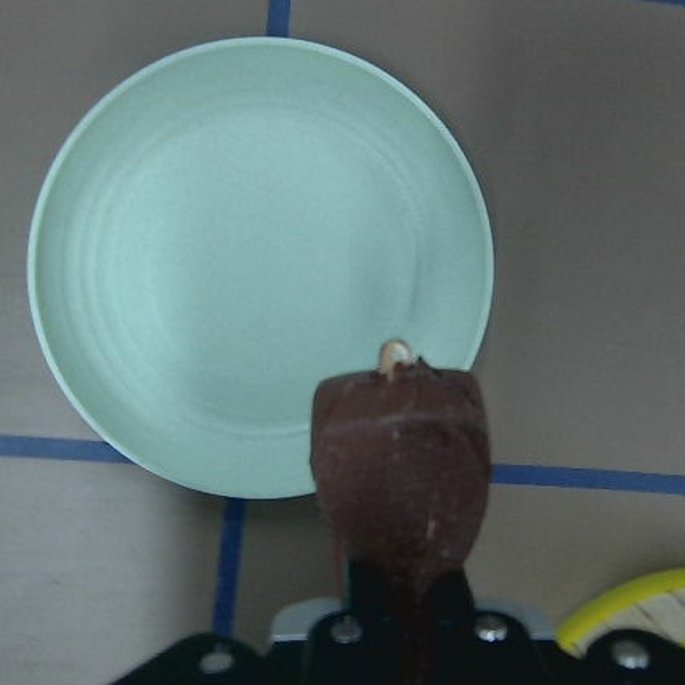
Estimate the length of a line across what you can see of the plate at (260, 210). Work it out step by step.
Physical span ≈ 19.8 cm
Edges: (71, 402), (432, 114)
Span in pixels = √((432 − 71)² + (402 − 114)²) = 462 px
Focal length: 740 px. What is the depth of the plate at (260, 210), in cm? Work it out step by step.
Distance from the camera = focal length × physical span / span in pixels = 740 × 19.8 / 462 = 31.7 cm
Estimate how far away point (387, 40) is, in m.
0.342
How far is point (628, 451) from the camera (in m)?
0.373
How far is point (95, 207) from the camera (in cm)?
32.7
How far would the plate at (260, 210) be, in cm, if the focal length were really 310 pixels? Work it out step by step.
Distance from the camera = focal length × physical span / span in pixels = 310 × 19.8 / 462 = 13.3 cm
